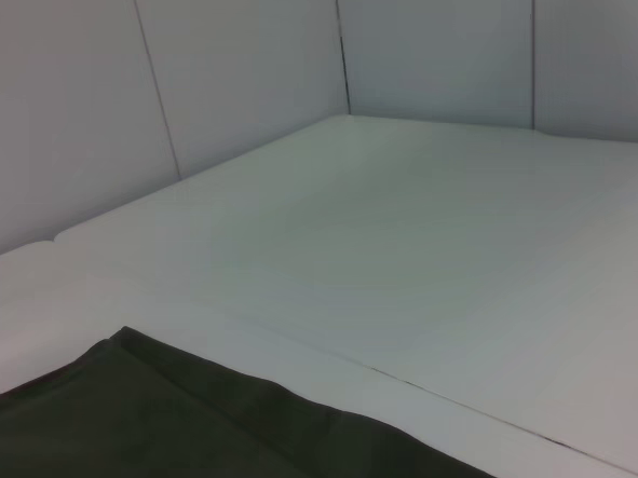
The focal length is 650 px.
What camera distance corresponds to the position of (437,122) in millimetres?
1076

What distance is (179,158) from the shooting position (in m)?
0.999

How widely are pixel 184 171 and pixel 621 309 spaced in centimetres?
68.2

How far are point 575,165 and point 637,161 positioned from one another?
0.071 meters

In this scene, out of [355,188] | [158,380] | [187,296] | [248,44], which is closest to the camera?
[158,380]

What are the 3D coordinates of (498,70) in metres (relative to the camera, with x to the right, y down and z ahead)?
(0.261, -0.245, 0.953)

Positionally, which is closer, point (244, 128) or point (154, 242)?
point (154, 242)

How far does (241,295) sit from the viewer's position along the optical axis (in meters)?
0.636

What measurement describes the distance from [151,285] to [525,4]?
60.8 cm

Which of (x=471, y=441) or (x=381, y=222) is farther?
(x=381, y=222)

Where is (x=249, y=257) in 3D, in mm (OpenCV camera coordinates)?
(-75, 20, 713)

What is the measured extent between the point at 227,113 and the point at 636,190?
1.986ft

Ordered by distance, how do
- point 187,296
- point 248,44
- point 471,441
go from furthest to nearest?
point 248,44, point 187,296, point 471,441

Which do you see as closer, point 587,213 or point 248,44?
point 587,213

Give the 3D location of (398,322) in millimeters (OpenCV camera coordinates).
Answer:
(68, 70, 550)

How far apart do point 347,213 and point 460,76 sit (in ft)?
1.175

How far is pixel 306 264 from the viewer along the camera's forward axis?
2.214 feet

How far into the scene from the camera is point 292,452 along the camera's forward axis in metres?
0.426

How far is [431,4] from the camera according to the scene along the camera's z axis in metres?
0.984

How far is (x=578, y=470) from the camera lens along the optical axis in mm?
378

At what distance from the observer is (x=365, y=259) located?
66.6cm

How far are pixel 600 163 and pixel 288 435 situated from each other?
0.568 metres

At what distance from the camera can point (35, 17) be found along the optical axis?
811 mm
